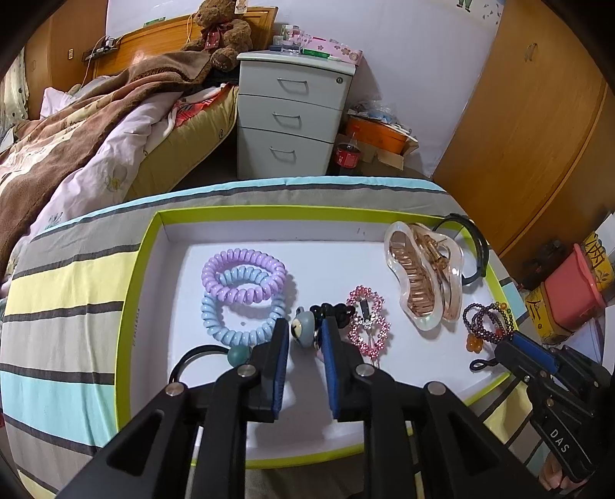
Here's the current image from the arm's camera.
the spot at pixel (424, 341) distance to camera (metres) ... 0.152
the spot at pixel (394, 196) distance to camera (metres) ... 0.253
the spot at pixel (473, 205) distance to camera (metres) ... 0.752
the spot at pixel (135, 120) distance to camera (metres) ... 0.384
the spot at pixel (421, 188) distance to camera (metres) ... 0.280
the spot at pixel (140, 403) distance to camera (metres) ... 0.088
